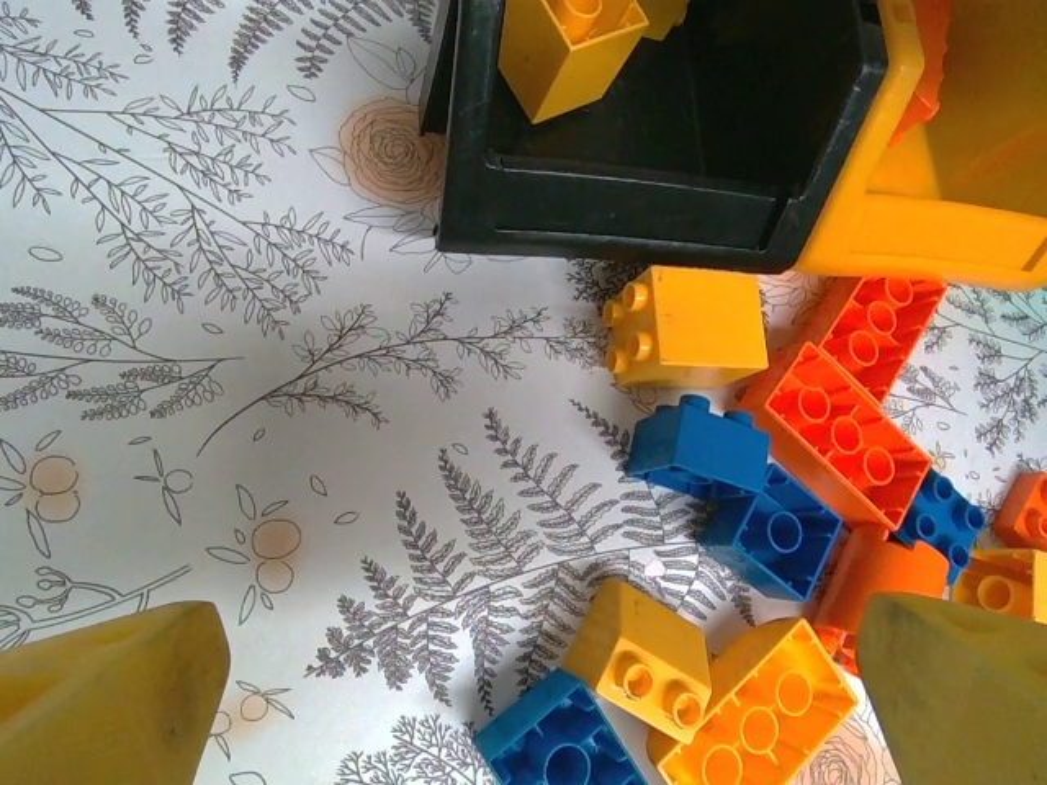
**Question:** Planning a pinch grasp on the yellow lego @ (638, 653): how wide is it in cm? Format: JSON
**Answer:** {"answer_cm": 3.9}

**Question:** Can you measure the blue brick @ (692, 450) to the yellow lego @ (638, 653) in cm? Format: JSON
**Answer:** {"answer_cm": 5.8}

**Question:** I need to know which of the blue brick @ (692, 450) and the black container is farther from the camera. Format: JSON
**Answer:** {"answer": "black container"}

**Question:** Of the yellow lego @ (638, 653) and the yellow brick @ (1005, 581), which lies nearer to the camera? Format: JSON
**Answer:** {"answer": "yellow lego"}

**Question:** Roughly how far is the yellow brick @ (1005, 581) from the black container @ (707, 159) in the actual scene in cm? Format: JSON
**Answer:** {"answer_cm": 18.7}

